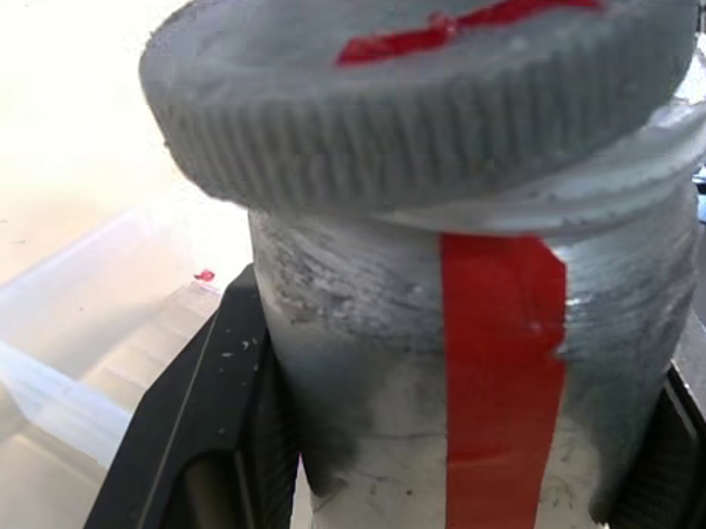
[request] What's the camera's distance to the spot at pixel (240, 358)? In m, please. Digits only.
[reply] 0.067
[request] From the camera, how far is the spot at pixel (245, 396)? In m, please. Digits only.
[reply] 0.063
[request] Could you estimate how far the spot at pixel (651, 409) is from the camera? In m, please. Digits only.
[reply] 0.063
[request] For this image, determine the depth of the spot at pixel (335, 127). In m, please. Digits only.
[reply] 0.051
[request] Judging from the image, how far is the spot at pixel (335, 127) from the spot at pixel (440, 526)? In m, please. Digits only.
[reply] 0.045
[request] What's the depth to the spot at pixel (325, 463)? In m, please. Digits only.
[reply] 0.071
[request] Say which is more distant from the camera: the spot at pixel (440, 526) or the spot at pixel (8, 209).
[reply] spot at pixel (8, 209)
